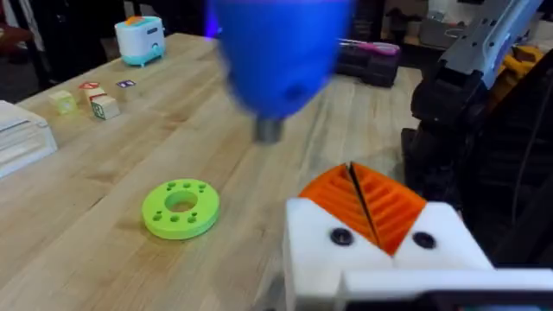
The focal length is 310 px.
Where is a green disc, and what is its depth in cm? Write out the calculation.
Position in the image: (181, 203)
Edge pixels: (142, 209), (218, 209)
Size in pixels = 218 − 142 = 76 px
Actual size ≈ 8.7 cm
Depth = focal length × actual size / size in pixels = 310 × 8.7 / 76 = 35.5 cm
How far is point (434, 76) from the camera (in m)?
0.419
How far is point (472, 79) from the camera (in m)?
0.390
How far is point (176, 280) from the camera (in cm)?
31.3
